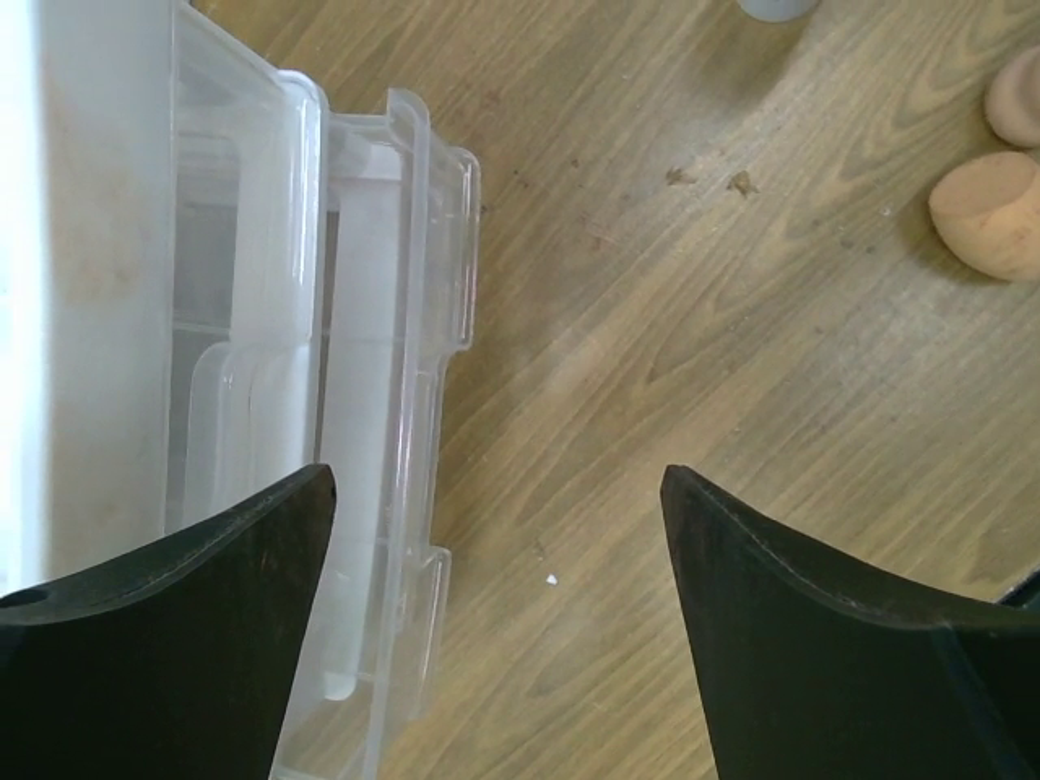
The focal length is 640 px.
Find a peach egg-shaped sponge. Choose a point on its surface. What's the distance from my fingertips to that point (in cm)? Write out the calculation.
Where the fingertips would meet: at (496, 478), depth ≈ 14.9 cm
Peach egg-shaped sponge: at (983, 203), depth ≈ 24.7 cm
Forward = object depth - fingertip depth = 24.7 - 14.9 = 9.8 cm
Right of the fingertips ≈ 18.7 cm
Down from the fingertips ≈ -9.5 cm
Total distance = √(forward² + right² + down²) = √(9.8² + 18.7² + (-9.5)²) = 23.2 cm
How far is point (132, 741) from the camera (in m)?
0.073
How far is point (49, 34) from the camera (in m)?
0.102
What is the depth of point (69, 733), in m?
0.064
